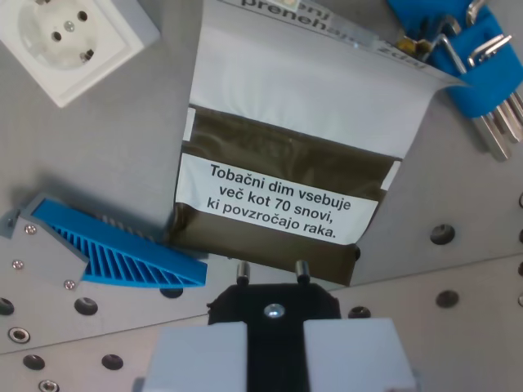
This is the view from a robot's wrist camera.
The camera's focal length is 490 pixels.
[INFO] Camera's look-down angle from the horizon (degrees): 64
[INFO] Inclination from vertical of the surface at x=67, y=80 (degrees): 89
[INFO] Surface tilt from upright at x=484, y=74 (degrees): 79
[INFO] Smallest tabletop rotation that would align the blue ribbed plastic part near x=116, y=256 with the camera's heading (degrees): 60
